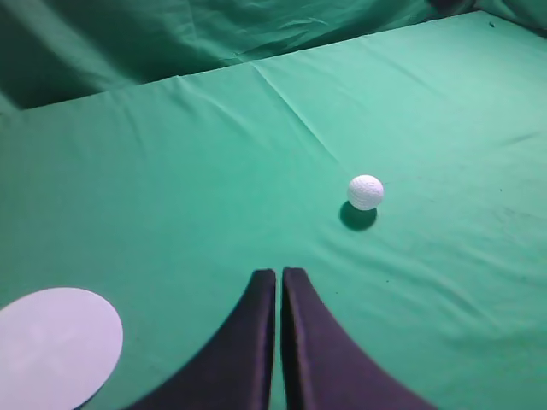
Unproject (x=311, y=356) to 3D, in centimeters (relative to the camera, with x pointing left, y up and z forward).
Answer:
(-0.7, -3.0, 7.5)

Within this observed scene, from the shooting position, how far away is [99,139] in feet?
1.88

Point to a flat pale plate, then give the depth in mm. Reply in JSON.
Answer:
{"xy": [54, 346], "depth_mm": 358}

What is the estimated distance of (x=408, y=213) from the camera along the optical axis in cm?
48.0

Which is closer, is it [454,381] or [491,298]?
[454,381]

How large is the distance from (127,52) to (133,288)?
0.42m

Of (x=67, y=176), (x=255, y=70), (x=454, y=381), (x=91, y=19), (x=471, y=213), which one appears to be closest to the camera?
(x=454, y=381)

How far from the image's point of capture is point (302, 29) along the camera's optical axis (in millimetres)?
780

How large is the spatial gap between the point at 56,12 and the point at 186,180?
30.9 cm

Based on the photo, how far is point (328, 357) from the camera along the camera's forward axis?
0.248ft

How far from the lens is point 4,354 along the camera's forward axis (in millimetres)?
348

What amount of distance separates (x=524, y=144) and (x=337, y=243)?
31.8 cm

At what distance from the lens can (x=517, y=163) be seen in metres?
0.54

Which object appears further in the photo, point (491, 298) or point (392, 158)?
point (392, 158)

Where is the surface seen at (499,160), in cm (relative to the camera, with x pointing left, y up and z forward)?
(-29.1, 3.9, 54.7)

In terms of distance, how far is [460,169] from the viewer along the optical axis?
0.53 metres

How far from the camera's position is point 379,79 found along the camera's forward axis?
694 millimetres

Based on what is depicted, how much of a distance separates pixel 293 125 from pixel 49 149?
0.33 meters
